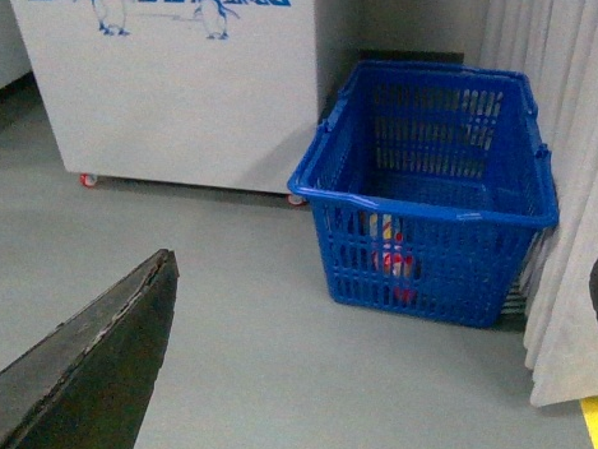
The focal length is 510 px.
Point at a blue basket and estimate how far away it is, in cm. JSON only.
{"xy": [423, 179], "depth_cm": 105.9}
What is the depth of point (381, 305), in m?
0.782
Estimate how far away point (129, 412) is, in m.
0.083
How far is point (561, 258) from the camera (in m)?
0.579
